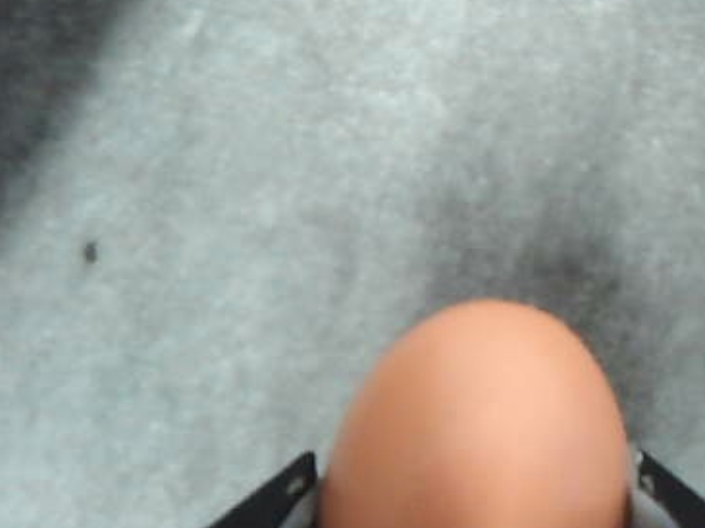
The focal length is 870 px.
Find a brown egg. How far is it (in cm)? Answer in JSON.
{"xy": [476, 484], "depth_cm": 10.1}
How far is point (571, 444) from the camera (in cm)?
10.7
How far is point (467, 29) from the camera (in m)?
0.147
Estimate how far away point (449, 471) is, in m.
0.102
